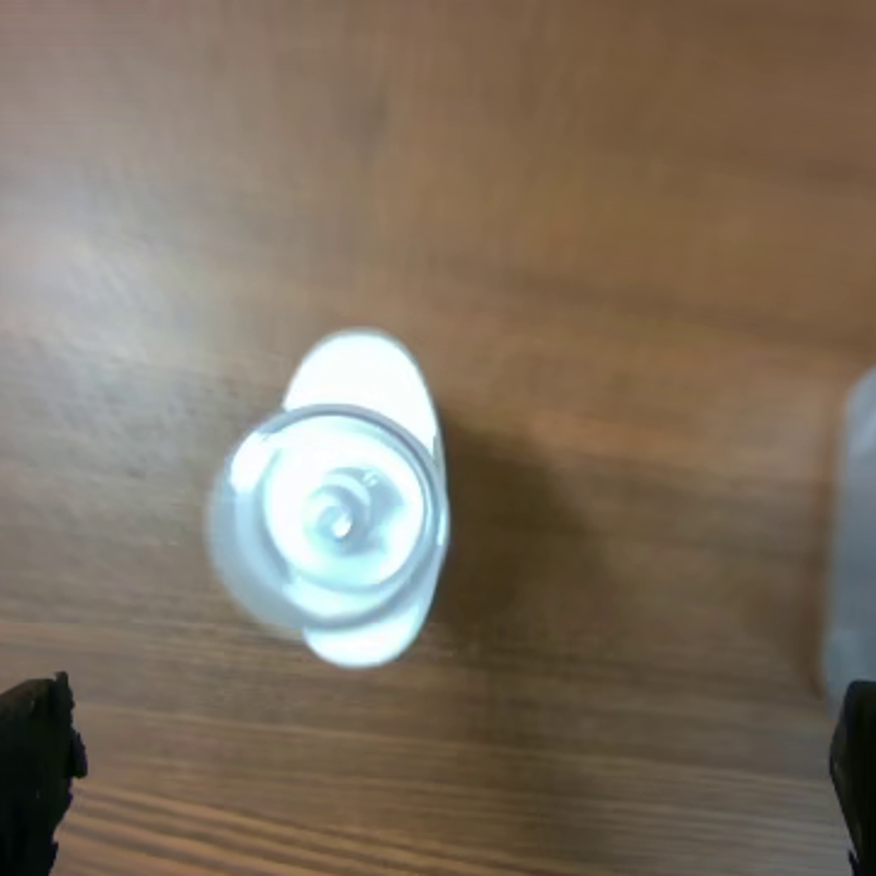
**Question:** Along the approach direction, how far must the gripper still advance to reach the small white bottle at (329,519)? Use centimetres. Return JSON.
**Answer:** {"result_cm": 1.5}

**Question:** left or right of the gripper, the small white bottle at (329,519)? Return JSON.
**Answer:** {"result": "left"}

